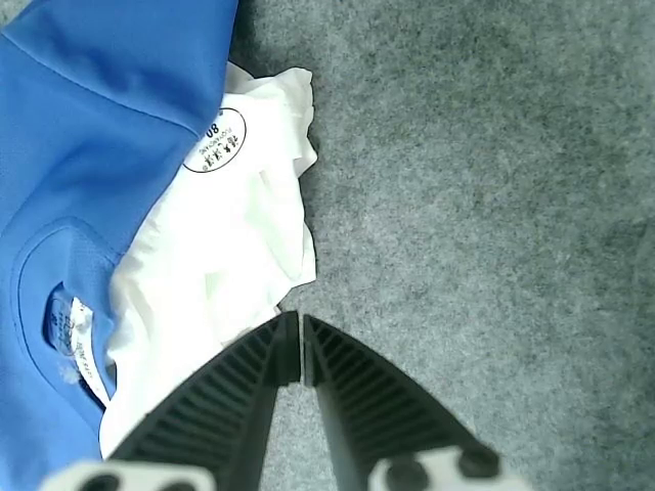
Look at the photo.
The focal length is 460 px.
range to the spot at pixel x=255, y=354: 0.113 metres
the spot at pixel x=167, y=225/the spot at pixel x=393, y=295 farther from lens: the spot at pixel x=393, y=295
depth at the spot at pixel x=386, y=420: 0.091 metres
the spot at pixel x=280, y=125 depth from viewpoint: 0.186 metres
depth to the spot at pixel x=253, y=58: 0.203 metres
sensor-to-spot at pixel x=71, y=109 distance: 0.189 metres
